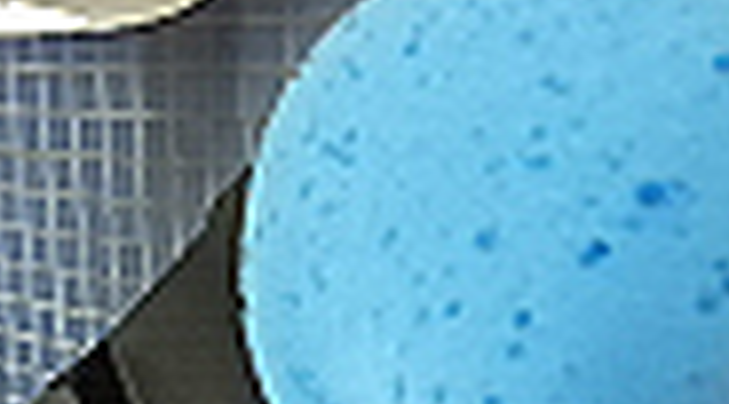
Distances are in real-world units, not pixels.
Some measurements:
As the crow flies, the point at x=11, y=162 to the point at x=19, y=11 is 20.4 cm.
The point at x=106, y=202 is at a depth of 88.8 cm.
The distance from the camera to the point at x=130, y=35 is 83.1 cm.
